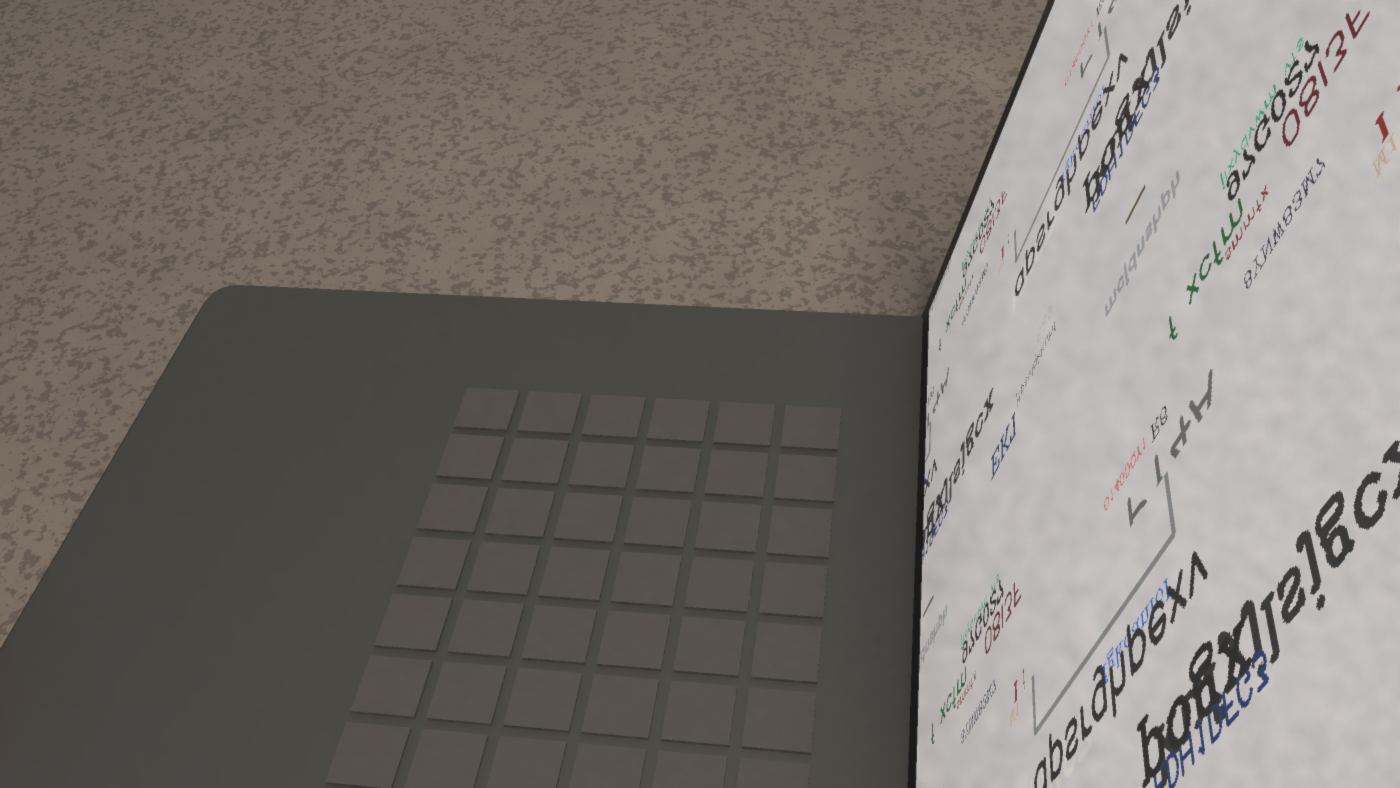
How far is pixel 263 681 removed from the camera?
338 mm

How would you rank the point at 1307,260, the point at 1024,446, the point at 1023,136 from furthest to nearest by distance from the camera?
the point at 1023,136 → the point at 1024,446 → the point at 1307,260

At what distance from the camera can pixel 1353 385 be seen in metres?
0.148

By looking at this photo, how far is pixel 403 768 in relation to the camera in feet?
1.044

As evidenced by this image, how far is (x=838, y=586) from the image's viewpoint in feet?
1.141

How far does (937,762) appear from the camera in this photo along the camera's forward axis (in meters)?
0.284

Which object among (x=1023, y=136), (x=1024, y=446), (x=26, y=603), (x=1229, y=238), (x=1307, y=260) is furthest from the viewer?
(x=26, y=603)

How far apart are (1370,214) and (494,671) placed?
9.37 inches

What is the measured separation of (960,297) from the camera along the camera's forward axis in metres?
0.366

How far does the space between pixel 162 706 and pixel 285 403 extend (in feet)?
0.342

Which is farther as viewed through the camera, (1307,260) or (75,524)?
(75,524)

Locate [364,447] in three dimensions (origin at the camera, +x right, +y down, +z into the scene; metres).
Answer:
(-0.096, 0.015, 0.392)

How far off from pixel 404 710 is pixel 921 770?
123mm

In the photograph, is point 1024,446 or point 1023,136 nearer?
point 1024,446

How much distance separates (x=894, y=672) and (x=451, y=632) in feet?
0.364

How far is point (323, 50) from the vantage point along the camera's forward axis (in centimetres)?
57.5

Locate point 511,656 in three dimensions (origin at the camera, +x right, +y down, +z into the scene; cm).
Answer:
(-4.7, 6.5, 33.9)

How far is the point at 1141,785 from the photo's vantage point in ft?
0.590

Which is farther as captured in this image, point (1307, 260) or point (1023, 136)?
point (1023, 136)

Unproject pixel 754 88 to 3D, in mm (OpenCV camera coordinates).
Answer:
(21, -120, 535)

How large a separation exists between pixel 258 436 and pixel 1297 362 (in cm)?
31.0

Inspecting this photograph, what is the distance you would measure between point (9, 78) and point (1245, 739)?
574 mm

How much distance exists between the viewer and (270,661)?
342 mm
